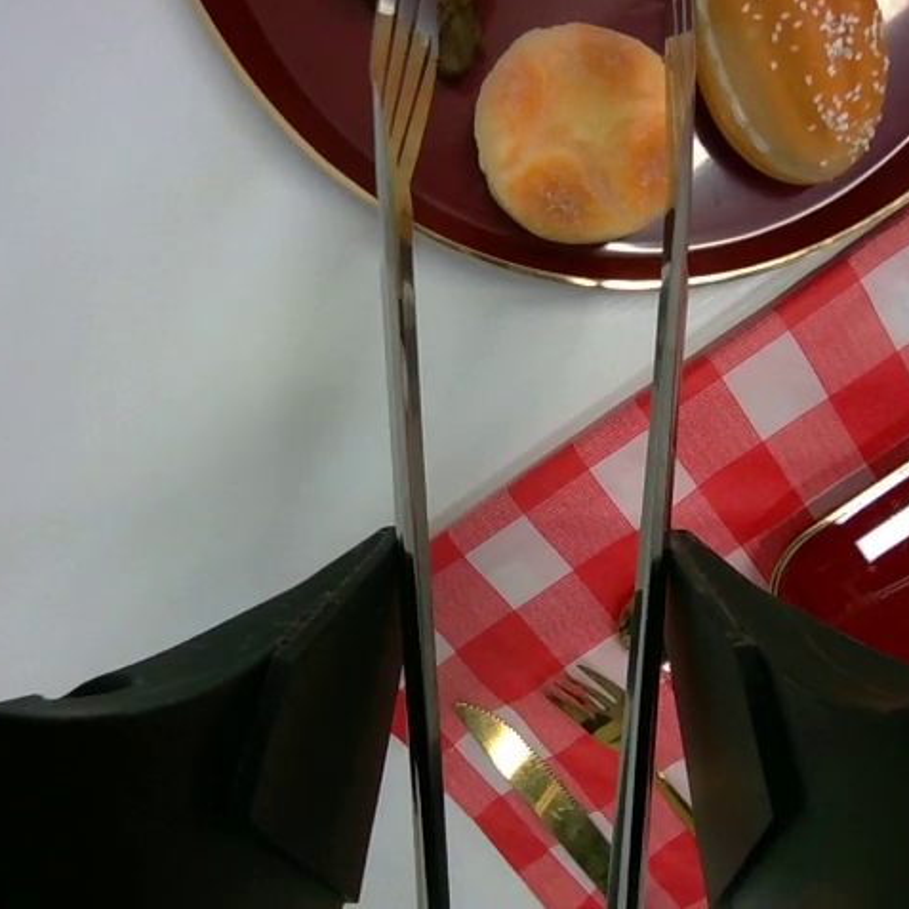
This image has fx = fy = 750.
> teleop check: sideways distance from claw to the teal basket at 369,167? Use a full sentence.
I can't tell, because I don't see any teal basket.
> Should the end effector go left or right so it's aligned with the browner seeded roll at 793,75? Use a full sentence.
Compared with the jaws, the browner seeded roll at 793,75 is off to the right.
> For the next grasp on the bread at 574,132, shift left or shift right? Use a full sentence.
Relative to my fingers, the bread at 574,132 is on my right.
